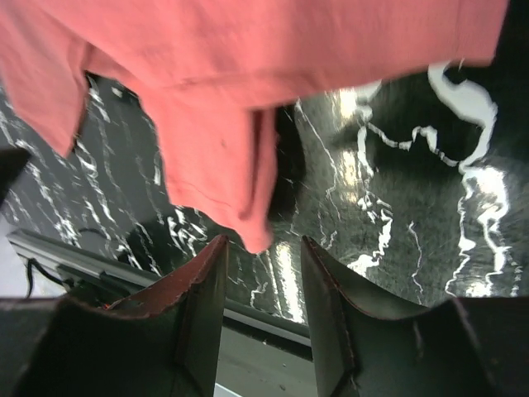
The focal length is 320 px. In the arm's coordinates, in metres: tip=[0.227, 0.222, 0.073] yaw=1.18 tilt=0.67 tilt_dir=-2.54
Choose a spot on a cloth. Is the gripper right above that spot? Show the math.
Cloth: at (208, 65)
Going straight down, the gripper lands at: (319, 193)
Gap right in the image: about -0.045 m
Gap up in the image: about 0.071 m
Image right, in the arm's axes = (cos(yaw), sin(yaw)) = (cos(1.18), sin(1.18)) = (0.381, 0.925)
Image up, in the arm's axes = (-sin(yaw), cos(yaw)) = (-0.925, 0.381)
Move = gap right * image right + gap up * image up = -0.045 * (0.381, 0.925) + 0.071 * (-0.925, 0.381) = (-0.083, -0.015) m
Target = tip + move = (0.227, 0.222) + (-0.083, -0.015) = (0.144, 0.207) m
Distance to move = sqrt((-0.083)^2 + (-0.015)^2) = 0.084 m
Lined up (within 0.02 m)? 0.084 >= 0.02, so no
